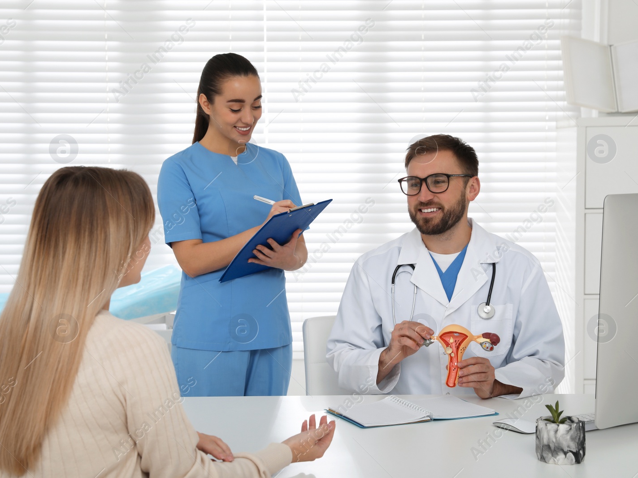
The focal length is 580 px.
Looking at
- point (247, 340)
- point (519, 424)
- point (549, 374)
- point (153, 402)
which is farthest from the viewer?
point (247, 340)

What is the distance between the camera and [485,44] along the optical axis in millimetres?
3257

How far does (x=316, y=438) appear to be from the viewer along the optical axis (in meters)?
1.15

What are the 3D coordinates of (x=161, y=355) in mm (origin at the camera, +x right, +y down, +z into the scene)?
(-256, 189, 949)

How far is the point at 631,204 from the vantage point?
1.12 metres

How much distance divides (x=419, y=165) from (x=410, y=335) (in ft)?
2.19

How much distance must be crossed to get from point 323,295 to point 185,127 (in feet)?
4.00

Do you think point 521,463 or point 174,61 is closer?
point 521,463

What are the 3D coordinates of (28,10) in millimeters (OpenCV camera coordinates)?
(-1598, -1256, 3228)

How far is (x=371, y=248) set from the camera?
3339mm

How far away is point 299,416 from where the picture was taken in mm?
1454

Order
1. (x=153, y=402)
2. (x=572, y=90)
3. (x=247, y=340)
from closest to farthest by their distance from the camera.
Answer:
(x=153, y=402)
(x=247, y=340)
(x=572, y=90)

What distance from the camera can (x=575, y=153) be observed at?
9.16 ft

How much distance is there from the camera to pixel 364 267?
2.00 m

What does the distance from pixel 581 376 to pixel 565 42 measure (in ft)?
5.44

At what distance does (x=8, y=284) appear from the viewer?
329cm

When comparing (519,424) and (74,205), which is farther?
(519,424)

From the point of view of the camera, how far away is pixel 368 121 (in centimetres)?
326

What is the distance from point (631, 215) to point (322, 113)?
7.58 feet

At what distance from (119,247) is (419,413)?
0.85 m

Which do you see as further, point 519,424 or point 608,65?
point 608,65

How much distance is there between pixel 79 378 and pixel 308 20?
2.75 meters

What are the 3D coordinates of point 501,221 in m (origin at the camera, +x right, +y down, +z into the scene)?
(1.04, -0.10, 3.28)
